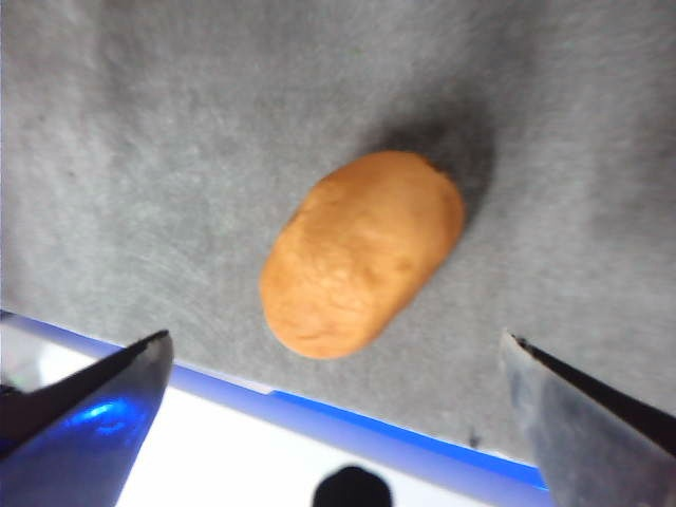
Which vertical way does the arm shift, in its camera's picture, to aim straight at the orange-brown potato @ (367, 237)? Up
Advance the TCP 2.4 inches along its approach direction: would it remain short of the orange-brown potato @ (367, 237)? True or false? False
